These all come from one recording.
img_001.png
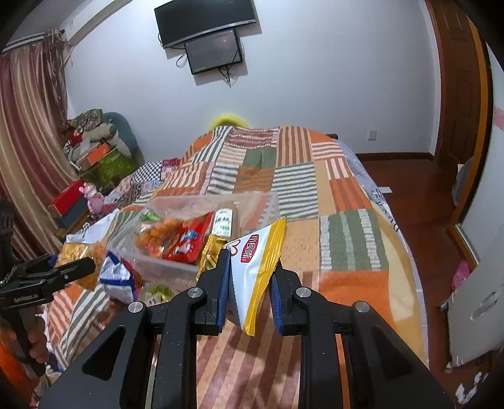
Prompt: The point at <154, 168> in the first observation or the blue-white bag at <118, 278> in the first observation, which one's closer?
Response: the blue-white bag at <118, 278> in the first observation

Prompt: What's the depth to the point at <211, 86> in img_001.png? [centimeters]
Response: 128.2 centimeters

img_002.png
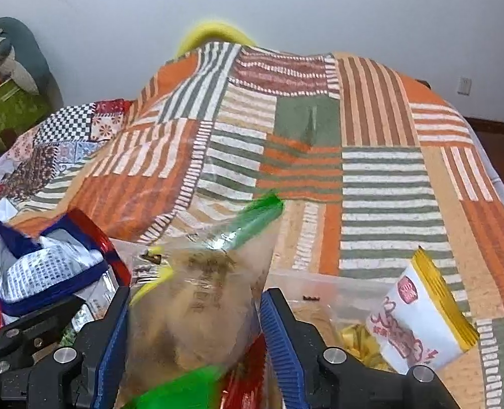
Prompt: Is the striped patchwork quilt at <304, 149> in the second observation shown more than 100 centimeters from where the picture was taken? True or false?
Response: false

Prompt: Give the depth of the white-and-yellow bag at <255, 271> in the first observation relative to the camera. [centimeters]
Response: 9.7 centimeters

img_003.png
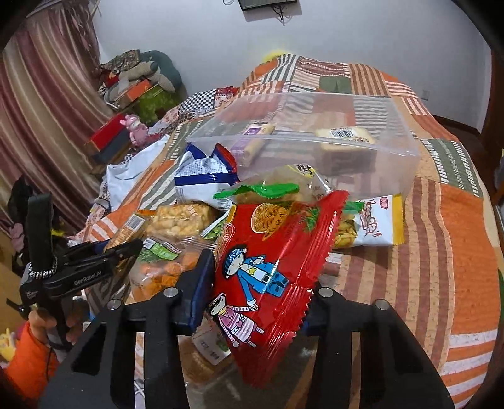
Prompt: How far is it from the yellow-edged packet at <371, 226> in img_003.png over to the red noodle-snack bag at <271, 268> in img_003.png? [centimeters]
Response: 9.9 centimeters

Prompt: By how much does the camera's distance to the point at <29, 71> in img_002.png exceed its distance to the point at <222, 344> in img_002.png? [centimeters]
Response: 104.6 centimeters

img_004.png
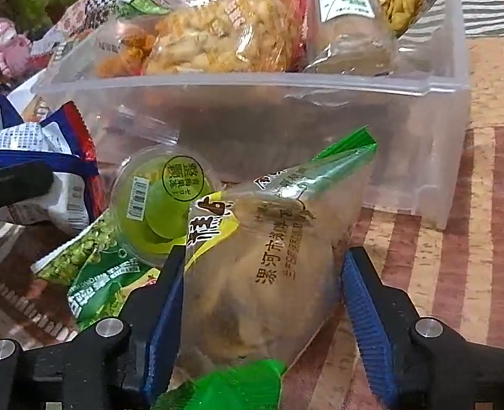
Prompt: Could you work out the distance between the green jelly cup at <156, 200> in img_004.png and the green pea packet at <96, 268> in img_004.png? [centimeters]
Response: 4.5 centimeters

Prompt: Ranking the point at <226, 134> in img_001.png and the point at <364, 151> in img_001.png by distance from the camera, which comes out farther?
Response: the point at <364, 151> in img_001.png

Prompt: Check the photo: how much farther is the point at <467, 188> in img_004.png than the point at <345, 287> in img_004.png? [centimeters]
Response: 5.4 centimeters

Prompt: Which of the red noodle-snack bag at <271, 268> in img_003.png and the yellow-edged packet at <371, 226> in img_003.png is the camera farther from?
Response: the yellow-edged packet

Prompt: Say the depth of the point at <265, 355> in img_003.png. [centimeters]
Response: 6.4 centimeters

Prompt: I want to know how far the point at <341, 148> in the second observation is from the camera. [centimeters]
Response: 44.3 centimeters

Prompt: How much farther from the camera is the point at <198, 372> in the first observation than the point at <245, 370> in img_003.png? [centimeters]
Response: 8.5 centimeters

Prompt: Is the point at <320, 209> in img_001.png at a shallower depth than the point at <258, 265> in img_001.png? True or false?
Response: false

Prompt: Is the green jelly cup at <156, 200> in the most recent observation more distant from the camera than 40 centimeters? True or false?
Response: false

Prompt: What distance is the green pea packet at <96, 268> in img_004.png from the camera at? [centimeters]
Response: 16.7 centimeters

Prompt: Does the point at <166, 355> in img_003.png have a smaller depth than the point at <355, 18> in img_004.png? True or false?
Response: true

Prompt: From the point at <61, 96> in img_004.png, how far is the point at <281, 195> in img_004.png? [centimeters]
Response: 16.8 centimeters

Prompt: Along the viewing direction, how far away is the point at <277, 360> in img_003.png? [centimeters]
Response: 6.3 centimeters

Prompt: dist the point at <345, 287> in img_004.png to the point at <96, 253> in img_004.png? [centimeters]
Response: 11.9 centimeters

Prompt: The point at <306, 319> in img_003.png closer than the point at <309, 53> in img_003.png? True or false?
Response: true

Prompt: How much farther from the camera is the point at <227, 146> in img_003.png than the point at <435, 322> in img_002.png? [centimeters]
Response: 9.3 centimeters

